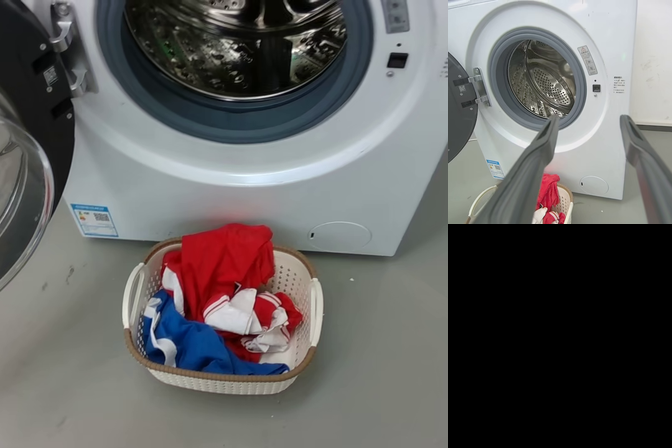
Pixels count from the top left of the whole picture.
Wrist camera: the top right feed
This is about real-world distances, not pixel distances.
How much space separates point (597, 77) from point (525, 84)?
0.554 m

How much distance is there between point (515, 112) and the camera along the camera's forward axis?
612 mm

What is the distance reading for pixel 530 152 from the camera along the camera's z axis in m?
0.084

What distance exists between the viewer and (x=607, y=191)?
1.922 ft

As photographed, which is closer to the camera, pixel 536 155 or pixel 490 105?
pixel 536 155

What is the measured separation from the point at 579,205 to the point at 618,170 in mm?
243

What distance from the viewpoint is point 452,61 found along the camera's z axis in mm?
516

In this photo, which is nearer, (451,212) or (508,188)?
(508,188)

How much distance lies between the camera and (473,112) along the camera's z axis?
587mm

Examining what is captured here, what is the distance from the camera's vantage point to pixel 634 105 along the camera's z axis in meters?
0.979

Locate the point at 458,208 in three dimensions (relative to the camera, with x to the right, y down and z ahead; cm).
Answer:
(-43.6, 41.4, 72.5)

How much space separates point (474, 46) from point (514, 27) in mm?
167

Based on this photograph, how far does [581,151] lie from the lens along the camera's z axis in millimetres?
539

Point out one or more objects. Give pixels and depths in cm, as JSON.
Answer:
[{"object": "machine", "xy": [600, 40], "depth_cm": 36.8}]

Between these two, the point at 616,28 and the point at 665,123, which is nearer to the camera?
the point at 616,28

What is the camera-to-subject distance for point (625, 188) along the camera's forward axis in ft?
2.152

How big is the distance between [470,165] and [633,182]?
913mm

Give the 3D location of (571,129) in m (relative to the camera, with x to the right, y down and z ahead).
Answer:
(0.040, 0.059, 0.538)
